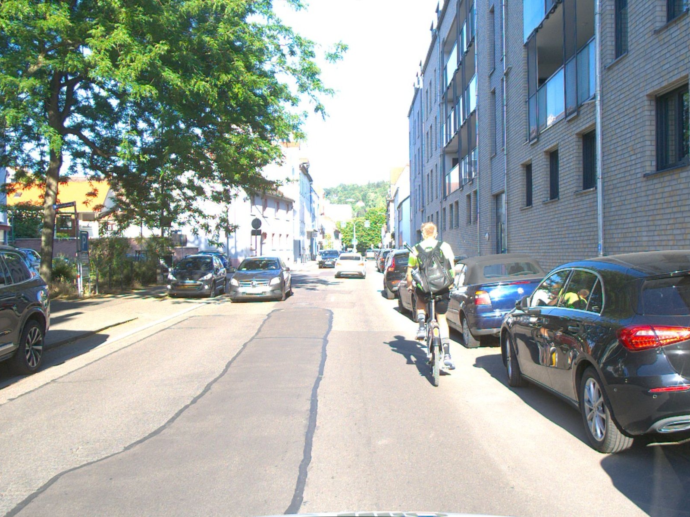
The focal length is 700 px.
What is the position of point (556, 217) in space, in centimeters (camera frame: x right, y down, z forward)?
(516, -94, 1689)

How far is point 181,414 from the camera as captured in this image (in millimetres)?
7050

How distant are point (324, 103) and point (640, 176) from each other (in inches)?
433

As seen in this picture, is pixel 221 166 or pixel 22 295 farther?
pixel 221 166

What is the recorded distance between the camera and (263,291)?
22563mm

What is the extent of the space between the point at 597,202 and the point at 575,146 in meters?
1.84

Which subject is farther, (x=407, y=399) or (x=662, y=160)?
(x=662, y=160)

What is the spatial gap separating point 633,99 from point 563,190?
4.43 meters

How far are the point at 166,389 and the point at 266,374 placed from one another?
1.28 m

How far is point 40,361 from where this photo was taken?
10.2 meters

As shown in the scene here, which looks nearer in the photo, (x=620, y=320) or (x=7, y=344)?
(x=620, y=320)

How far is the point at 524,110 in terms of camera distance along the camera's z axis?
20.1 metres

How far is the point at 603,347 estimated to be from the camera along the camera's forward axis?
17.4 feet

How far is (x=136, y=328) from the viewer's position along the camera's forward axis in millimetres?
15845

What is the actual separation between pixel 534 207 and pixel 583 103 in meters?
4.72

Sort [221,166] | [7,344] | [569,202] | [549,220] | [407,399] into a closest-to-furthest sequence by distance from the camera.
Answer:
[407,399]
[7,344]
[569,202]
[549,220]
[221,166]

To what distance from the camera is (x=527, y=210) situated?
19938mm

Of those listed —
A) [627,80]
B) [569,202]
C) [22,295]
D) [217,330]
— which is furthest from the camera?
[569,202]

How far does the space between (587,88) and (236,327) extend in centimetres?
895

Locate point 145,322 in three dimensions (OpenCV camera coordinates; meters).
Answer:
(-4.82, 1.49, 16.95)

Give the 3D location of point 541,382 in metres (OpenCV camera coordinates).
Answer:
(2.06, 1.25, 7.30)

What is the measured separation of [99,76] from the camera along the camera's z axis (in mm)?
12969

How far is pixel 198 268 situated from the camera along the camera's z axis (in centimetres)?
2589
